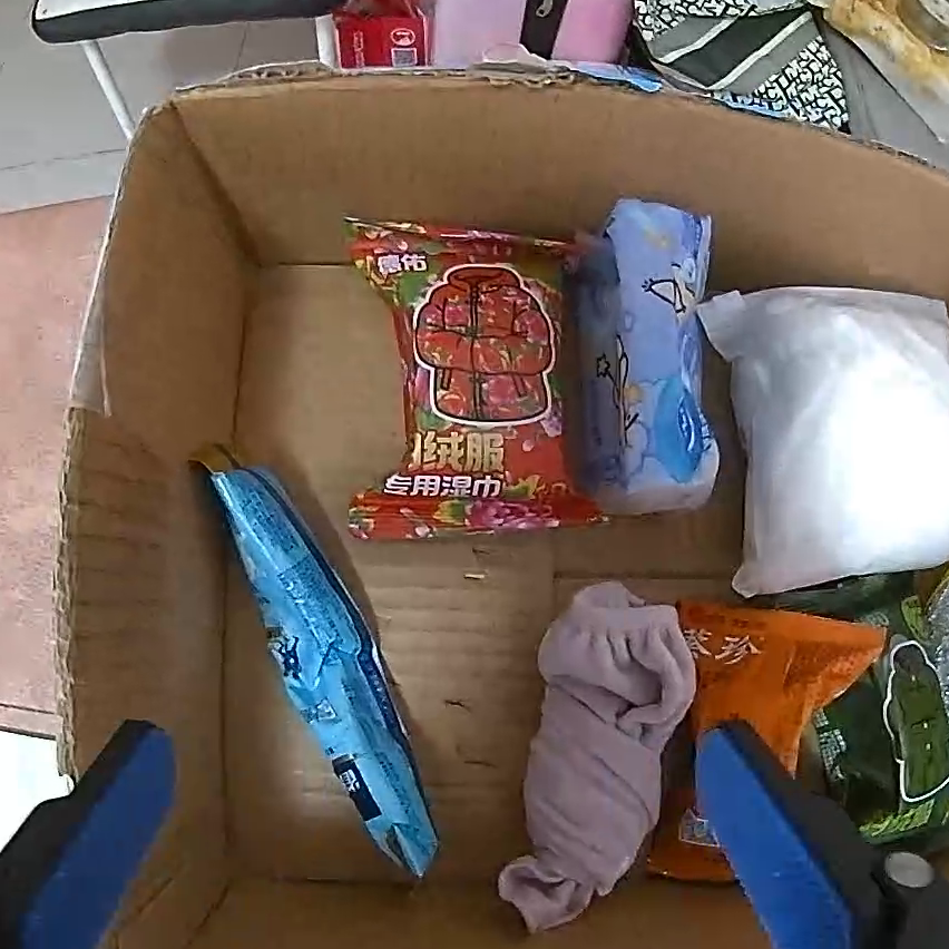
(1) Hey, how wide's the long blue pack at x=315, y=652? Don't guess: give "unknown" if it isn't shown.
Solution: 3.6 cm
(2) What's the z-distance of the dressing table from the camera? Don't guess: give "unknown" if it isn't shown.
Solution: unknown
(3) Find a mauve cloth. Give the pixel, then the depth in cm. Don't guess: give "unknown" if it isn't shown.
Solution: x=605, y=742, 21.2 cm
